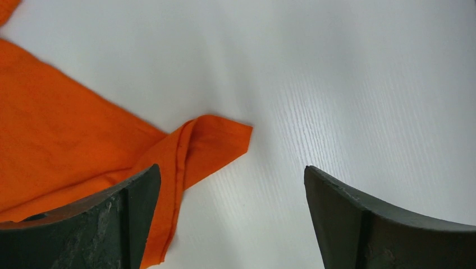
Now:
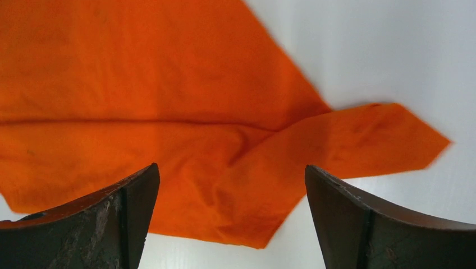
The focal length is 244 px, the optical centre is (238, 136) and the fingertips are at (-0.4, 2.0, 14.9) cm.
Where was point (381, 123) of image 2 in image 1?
[199, 132]
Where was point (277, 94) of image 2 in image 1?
[125, 139]
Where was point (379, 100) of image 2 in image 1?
[193, 116]
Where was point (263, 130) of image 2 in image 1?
[124, 170]
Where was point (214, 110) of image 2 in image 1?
[83, 169]
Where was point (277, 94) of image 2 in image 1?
[124, 139]
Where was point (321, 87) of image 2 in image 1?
[153, 121]
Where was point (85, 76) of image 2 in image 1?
out of view
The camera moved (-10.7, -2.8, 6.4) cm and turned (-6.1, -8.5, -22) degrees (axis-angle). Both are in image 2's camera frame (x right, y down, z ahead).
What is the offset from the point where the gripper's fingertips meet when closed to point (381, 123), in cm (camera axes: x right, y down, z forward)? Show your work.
Same point in image 1: (199, 132)
Lens distortion: small
Corrected for the turn = (199, 132) rotated by (6.1, 8.5, 22) degrees = (244, 99)
Parallax in x = 244 - 381 = -137 px
Pixels from centre = 244 - 238 = 6 px
Depth = (focal length * move right - pixels from centre * move ahead) / parallax = (244 * (-10.7) - 6 * 6.4) / (-137) = (-2610.8 - 38.4) / (-137) = -2649.2 / (-137) = 19.3 cm
Right of the camera ~ 11.5 cm
Down from the camera ~ -1.1 cm
Offset = (right, down, depth) - fingertips = (11.5, -1.1, 19.3) - (-0.4, 2.0, 14.9) = (11.9, -3.1, 4.4) cm
Between the fingers? no
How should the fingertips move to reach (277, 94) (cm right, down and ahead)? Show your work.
Same point in image 1: (125, 139)
Lens distortion: small
Corrected for the turn = (125, 139) rotated by (6.1, 8.5, 22) degrees = (176, 80)
Parallax in x = 176 - 277 = -101 px
Pixels from centre = 176 - 238 = -62 px
Depth = (focal length * move right - pixels from centre * move ahead) / parallax = (244 * (-10.7) - (-62) * 6.4) / (-101) = (-2610.8 - (-396.8)) / (-101) = -2214 / (-101) = 21.9 cm
Right of the camera = (x - centre x) * depth / focal length = (277 - 238) * 21.9 / 244 = 3.5 cm
Down from the camera = (y - centre y) * depth / focal length = (94 - 136) * 21.9 / 244 = -3.8 cm
Offset = (right, down, depth) - fingertips = (3.5, -3.8, 21.9) - (-0.4, 2.0, 14.9) = (3.9, -5.8, 7.0) cm
Between the fingers? no
